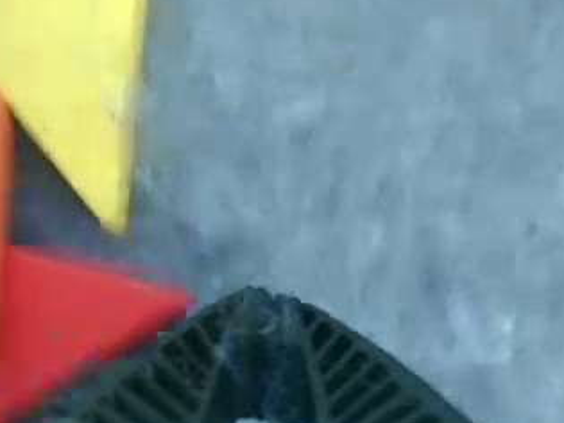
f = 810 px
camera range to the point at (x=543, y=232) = 15.0 centimetres
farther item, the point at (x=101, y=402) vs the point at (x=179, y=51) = The point at (x=179, y=51)
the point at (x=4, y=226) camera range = 15.4 centimetres
